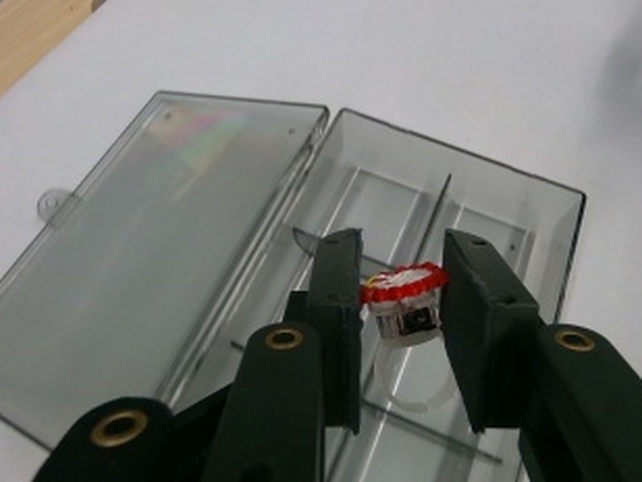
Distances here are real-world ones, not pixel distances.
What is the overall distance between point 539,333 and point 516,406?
0.01m

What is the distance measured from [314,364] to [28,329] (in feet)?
0.71

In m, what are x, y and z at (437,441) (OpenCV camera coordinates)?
(0.052, 0.089, 0.196)

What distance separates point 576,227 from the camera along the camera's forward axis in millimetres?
188

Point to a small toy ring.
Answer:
(404, 300)

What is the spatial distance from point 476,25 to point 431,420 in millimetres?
264

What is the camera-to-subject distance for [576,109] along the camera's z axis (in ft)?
0.90

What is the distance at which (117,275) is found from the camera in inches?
9.46

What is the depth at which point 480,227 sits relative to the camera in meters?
0.24

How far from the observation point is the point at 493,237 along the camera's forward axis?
23.6 cm

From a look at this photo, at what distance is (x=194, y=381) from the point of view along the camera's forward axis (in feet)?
0.70

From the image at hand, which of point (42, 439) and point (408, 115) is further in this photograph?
point (408, 115)

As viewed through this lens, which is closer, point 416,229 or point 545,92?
point 416,229

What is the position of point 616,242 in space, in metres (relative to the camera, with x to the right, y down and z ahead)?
(0.162, 0.001, 0.234)

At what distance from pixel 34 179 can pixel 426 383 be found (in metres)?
0.24

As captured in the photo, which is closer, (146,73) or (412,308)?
(412,308)

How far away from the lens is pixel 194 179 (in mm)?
264

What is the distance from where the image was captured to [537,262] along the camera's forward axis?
229 mm
